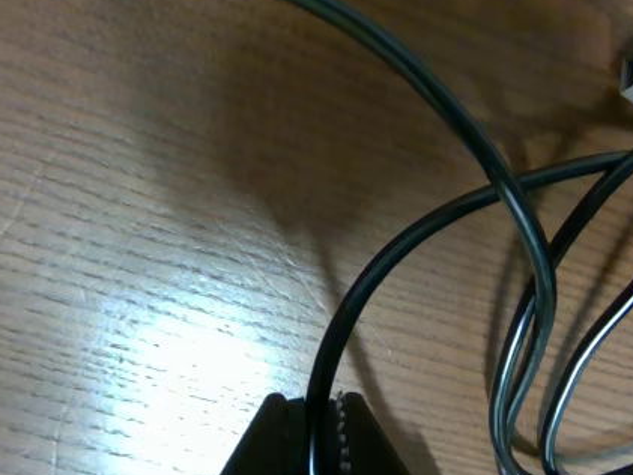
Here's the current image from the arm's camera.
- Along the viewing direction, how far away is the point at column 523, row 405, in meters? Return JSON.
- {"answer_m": 0.149}
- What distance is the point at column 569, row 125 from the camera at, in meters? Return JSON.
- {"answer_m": 0.125}
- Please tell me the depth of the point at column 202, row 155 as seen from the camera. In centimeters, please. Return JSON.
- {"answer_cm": 11.8}
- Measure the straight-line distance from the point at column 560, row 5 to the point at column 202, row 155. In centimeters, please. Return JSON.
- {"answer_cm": 9.2}
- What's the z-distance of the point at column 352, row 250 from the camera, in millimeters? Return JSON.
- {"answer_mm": 128}
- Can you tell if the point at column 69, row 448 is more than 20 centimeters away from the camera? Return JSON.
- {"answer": false}
